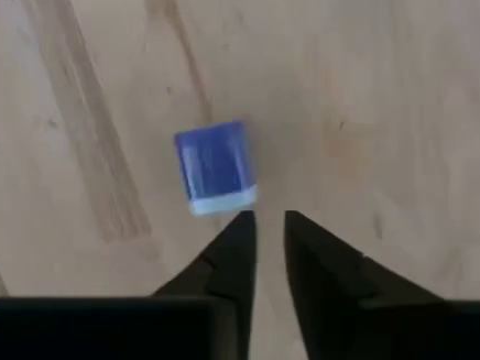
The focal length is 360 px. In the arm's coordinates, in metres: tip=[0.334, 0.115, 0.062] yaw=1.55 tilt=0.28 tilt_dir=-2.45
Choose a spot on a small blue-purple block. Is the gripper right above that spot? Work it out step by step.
Small blue-purple block: at (216, 168)
Spot straight below the gripper: (279, 185)
Offset right in the image ≈ -0.022 m
Offset up in the image ≈ 0.012 m
Image right, in the arm's axes = (cos(yaw), sin(yaw)) = (cos(1.55), sin(1.55)) = (0.021, 1.000)
Image up, in the arm's axes = (-sin(yaw), cos(yaw)) = (-1.000, 0.021)
Move = offset right × image right + offset up × image up = -0.022 × (0.021, 1.000) + 0.012 × (-1.000, 0.021) = (-0.012, -0.022) m
Goal = tip + move = (0.334, 0.115) + (-0.012, -0.022) = (0.322, 0.093) m
Distance to move = √((-0.012)² + (-0.022)²) = 0.025 m
Lined up (within 0.02 m)? 0.025 ≥ 0.02, so no
